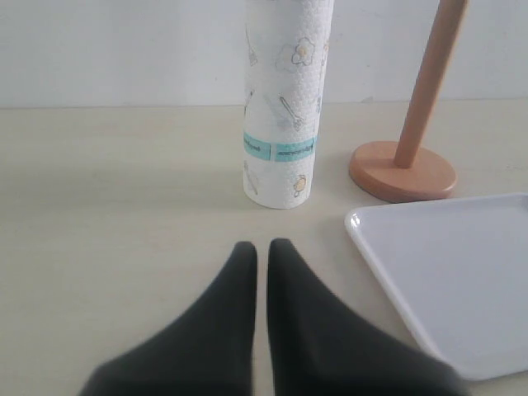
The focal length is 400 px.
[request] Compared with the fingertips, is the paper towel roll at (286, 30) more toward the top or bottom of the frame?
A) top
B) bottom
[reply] A
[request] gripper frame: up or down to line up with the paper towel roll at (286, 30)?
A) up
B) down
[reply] A
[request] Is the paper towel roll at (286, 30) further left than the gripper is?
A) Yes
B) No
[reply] B
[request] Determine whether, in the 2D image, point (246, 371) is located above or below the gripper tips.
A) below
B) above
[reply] A
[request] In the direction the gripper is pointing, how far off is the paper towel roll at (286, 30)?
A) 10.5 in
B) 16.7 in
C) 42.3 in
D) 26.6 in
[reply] A
